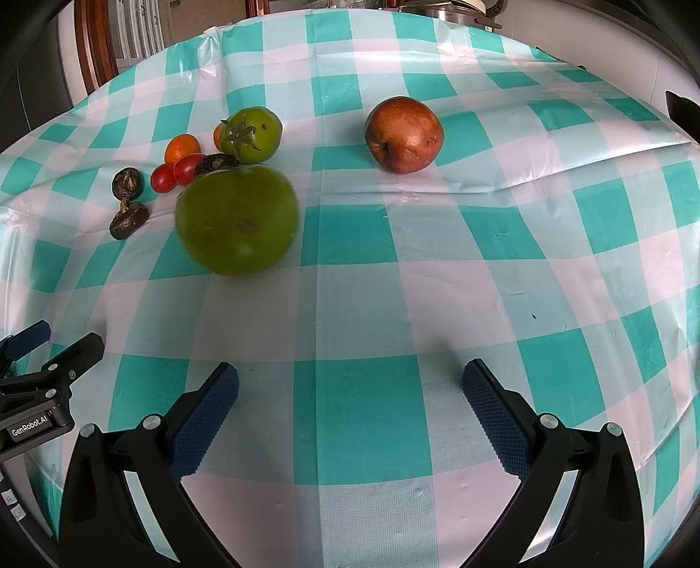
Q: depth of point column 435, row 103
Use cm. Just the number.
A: 23.4
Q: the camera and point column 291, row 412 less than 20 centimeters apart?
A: Yes
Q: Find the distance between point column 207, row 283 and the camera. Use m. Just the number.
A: 0.146
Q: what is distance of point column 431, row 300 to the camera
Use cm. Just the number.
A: 13.7
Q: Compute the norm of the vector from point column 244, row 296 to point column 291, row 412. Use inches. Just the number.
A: 2.7
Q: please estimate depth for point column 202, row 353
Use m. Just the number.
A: 0.120
